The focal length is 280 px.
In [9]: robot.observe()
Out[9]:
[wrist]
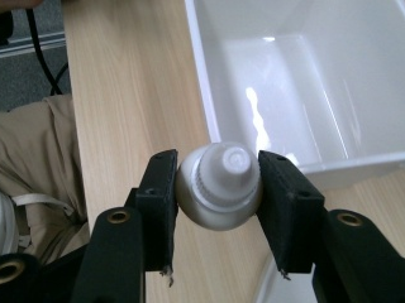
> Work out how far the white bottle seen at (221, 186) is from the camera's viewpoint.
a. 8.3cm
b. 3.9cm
a
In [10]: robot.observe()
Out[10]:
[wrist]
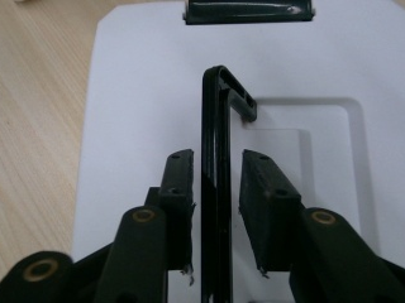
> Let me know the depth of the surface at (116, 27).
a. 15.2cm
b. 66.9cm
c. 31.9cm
a
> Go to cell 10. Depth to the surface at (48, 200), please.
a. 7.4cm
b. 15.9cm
b
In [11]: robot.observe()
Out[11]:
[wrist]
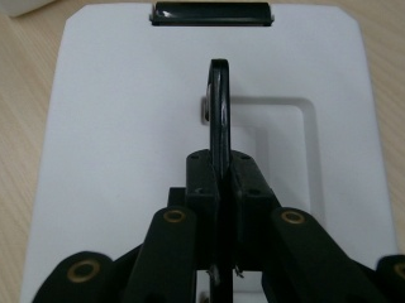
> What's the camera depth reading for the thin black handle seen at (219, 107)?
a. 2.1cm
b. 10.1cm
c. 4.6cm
b
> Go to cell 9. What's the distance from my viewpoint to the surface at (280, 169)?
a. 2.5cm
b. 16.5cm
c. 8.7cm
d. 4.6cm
c
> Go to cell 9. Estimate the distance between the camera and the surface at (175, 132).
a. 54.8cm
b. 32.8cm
b
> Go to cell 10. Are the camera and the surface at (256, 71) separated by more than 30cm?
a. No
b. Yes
a
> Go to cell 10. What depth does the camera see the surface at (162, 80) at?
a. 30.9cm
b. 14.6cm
b
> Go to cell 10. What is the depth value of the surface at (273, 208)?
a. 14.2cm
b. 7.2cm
b
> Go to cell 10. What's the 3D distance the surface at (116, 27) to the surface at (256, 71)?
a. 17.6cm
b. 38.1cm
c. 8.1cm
c
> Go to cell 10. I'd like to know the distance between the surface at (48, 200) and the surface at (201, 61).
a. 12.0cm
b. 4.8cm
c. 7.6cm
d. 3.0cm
a
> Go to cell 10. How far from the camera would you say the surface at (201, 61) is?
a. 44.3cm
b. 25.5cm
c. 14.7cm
c
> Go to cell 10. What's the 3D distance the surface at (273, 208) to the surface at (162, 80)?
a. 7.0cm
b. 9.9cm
b
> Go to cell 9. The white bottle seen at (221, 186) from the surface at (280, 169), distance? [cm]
2.0cm
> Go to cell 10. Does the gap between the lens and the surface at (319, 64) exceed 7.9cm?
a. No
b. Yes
b
